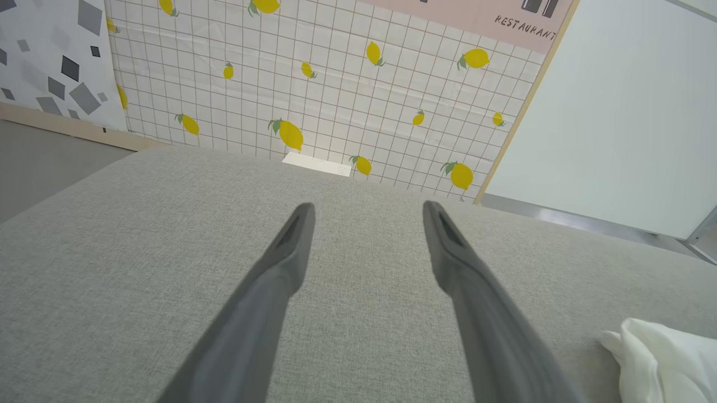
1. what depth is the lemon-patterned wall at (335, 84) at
79.2 cm
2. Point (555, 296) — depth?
27.9 cm
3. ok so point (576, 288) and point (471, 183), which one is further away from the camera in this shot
Point (471, 183)
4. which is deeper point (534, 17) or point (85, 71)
Point (85, 71)
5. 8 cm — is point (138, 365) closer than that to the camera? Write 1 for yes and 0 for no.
0
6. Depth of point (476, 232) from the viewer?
35.6 cm
